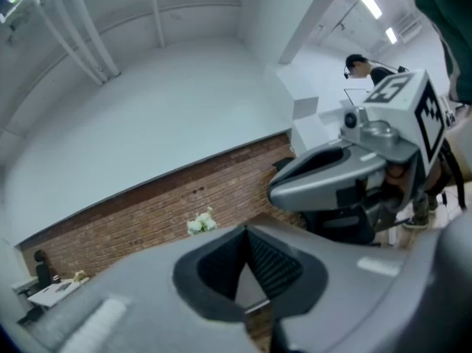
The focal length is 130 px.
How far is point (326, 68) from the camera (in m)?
1.743
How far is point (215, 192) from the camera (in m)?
1.138
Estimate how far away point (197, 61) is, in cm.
120.7
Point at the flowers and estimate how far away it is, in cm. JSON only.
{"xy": [202, 222], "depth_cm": 60.3}
